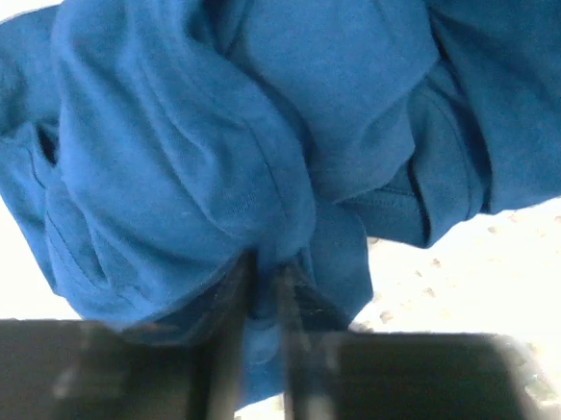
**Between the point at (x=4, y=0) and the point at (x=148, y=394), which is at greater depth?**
The point at (x=4, y=0)

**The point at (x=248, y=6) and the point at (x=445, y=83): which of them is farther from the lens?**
The point at (x=445, y=83)

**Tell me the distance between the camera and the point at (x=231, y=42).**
11.1 cm

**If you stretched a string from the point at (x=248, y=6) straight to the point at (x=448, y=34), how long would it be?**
7.0 cm

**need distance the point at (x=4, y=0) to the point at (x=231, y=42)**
12.4 cm

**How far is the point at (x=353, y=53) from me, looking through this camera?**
11.1 cm

